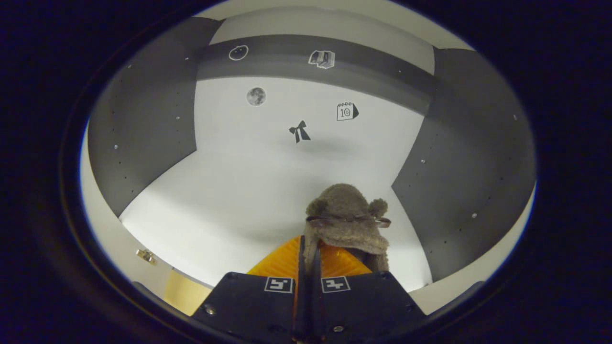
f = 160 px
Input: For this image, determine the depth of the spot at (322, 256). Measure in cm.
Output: Approximately 9.9 centimetres
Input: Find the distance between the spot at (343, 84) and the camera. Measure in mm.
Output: Approximately 215 millimetres
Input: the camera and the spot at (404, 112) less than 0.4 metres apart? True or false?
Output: True
